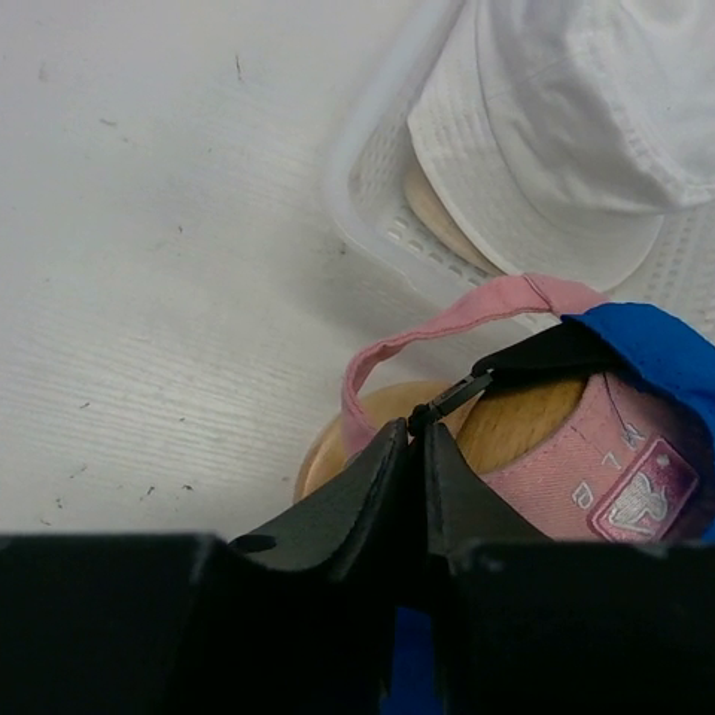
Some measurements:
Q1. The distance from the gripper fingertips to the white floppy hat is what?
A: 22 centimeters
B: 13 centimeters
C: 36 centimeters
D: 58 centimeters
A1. A

